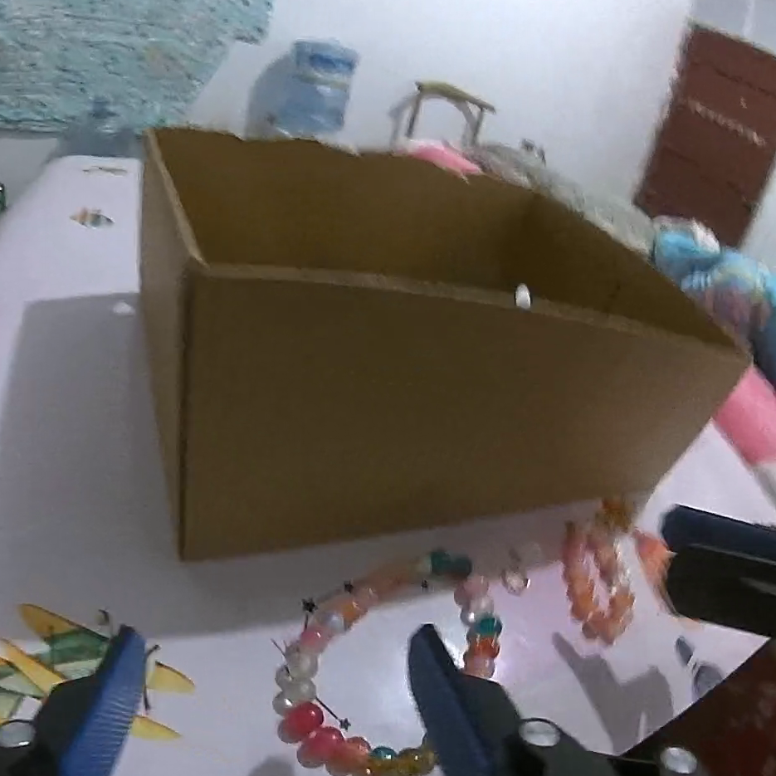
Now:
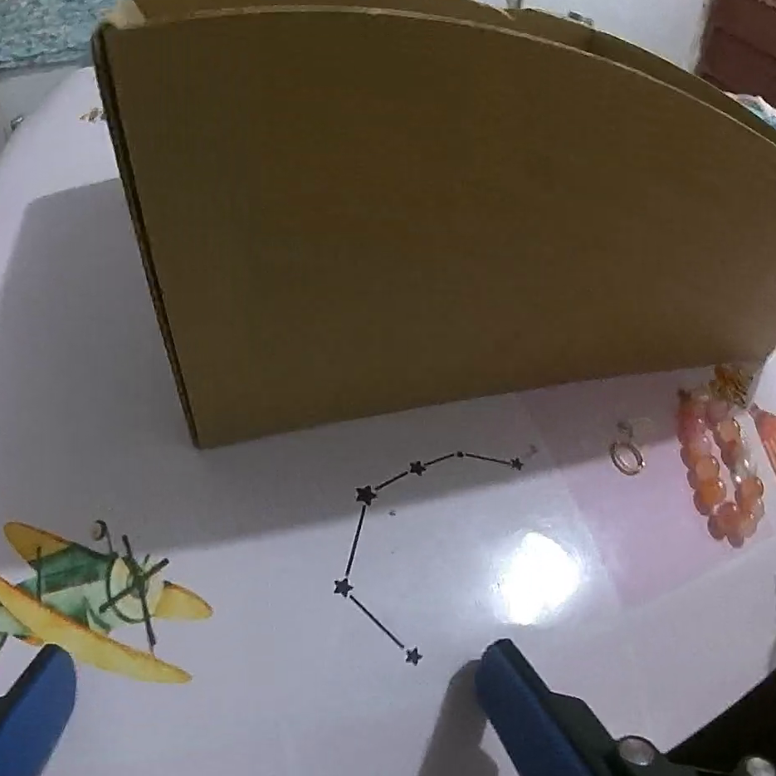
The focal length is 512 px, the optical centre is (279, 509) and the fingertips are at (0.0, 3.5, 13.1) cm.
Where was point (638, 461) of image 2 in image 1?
[523, 582]
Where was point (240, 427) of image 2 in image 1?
[218, 548]
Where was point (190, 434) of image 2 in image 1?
[177, 550]
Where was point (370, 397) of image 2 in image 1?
[317, 531]
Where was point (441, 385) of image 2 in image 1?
[371, 523]
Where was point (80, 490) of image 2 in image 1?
[83, 583]
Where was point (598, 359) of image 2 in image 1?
[497, 501]
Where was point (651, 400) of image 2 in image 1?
[542, 531]
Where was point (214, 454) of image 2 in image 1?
[195, 566]
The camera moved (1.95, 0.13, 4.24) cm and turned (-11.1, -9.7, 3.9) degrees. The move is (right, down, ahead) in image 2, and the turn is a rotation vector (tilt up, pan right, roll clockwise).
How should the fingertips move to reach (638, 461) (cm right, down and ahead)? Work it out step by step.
In image 1: (523, 582)
Lens distortion: too large to triangulate
Depth ≈ 14.0 cm
Right of the camera ≈ 12.0 cm
Down from the camera ≈ -1.6 cm
Offset = (right, down, depth) − fingertips = (12.0, -1.6, 14.0) − (0.0, 3.5, 13.1) = (12.0, -5.1, 0.9) cm
Between the fingers? no
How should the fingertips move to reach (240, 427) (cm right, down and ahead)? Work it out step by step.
In image 1: (218, 548)
Lens distortion: small
With the camera's turn undone = (218, 548) rotated by (11.1, 9.7, -3.9) degrees = (305, 449)
Disparity in x = 305 − 240 = 65 px
Pixels from centre = 305 − 279 = 26 px
Depth = (focal length × move right − pixels from centre × move ahead) / disparity = (512 × 1.95 − 26 × 4.24) / 65 = (998.4 − 110.24) / 65 = 888.16 / 65 = 13.7 cm
Right of the camera = (x − centre x) × depth / focal length = (240 − 279) × 13.7 / 512 = -1.0 cm
Down from the camera = (y − centre y) × depth / focal length = (427 − 509) × 13.7 / 512 = -2.2 cm
Offset = (right, down, depth) − fingertips = (-1.0, -2.2, 13.7) − (0.0, 3.5, 13.1) = (-1.0, -5.7, 0.6) cm
Between the fingers? no
